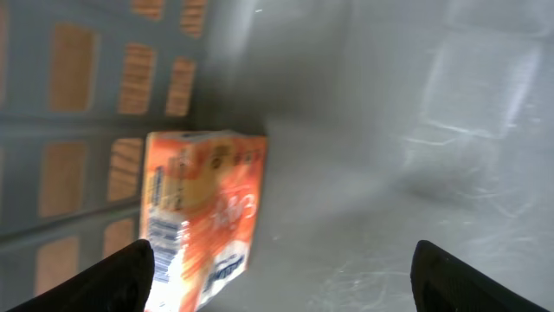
The alignment correction needed for the orange pack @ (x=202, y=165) in the tool frame is 2.8 centimetres to the left and 2.2 centimetres up.
To be level with the orange pack, the gripper must still advance 2.5 centimetres.
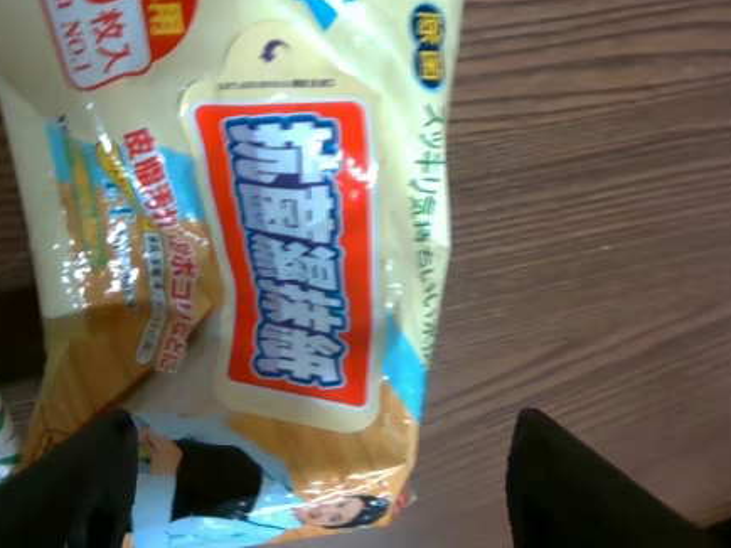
The alignment correction needed for the snack bag @ (x=223, y=69) in the tool frame is 2.0 centimetres to the left and 5.3 centimetres up.
To be level with the snack bag @ (x=223, y=69), the gripper must still advance 6.0 centimetres.
